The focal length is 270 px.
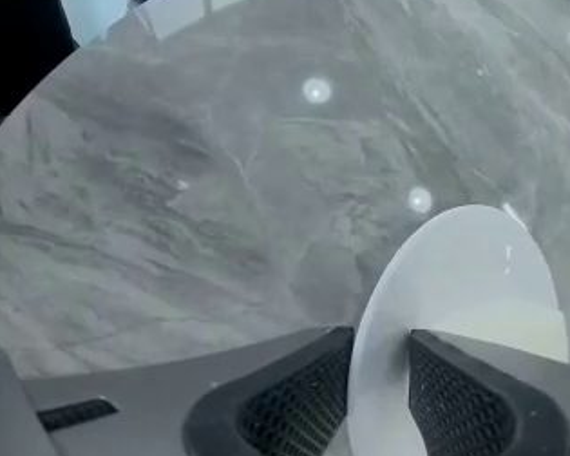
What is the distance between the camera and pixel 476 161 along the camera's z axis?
14.4cm

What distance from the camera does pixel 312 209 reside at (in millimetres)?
132

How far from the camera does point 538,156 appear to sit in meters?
0.15

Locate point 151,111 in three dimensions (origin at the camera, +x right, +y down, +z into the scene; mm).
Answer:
(-69, -55, 132)

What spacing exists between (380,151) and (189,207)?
101 mm

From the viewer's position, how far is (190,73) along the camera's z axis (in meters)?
0.14

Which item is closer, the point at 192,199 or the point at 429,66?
the point at 192,199

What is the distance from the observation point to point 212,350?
0.12 metres

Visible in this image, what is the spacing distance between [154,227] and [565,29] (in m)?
0.53

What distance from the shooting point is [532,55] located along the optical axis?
171 mm

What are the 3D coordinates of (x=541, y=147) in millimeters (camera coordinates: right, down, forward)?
(208, -65, 153)

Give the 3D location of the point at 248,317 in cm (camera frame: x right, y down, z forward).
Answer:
(-1.7, 3.9, 12.4)

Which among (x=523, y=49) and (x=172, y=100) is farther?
(x=523, y=49)

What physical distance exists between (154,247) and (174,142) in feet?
0.16

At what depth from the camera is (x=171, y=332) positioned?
0.394 feet

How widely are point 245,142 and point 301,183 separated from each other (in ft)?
0.11

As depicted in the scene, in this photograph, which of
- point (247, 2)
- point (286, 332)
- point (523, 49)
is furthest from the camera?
point (523, 49)

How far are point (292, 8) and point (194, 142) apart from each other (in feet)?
0.36

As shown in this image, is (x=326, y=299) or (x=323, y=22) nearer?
(x=326, y=299)

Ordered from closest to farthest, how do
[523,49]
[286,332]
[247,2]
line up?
[286,332] → [247,2] → [523,49]

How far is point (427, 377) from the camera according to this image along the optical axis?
3.40 inches

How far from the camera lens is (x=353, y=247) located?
0.13 meters

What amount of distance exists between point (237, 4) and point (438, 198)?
173mm
